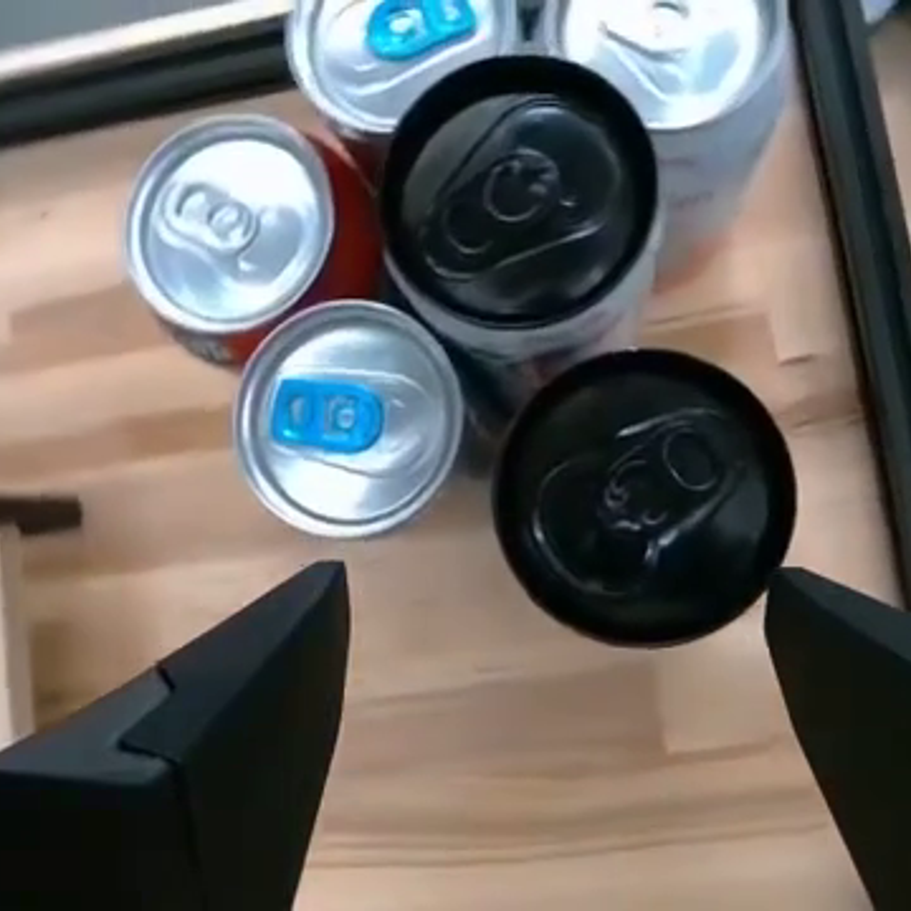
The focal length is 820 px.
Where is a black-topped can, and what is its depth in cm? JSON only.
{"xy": [646, 469], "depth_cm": 15.2}
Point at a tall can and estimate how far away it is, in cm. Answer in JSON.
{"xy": [692, 54], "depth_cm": 19.3}
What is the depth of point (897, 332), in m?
0.29
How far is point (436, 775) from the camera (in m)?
0.31
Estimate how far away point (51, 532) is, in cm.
33.3
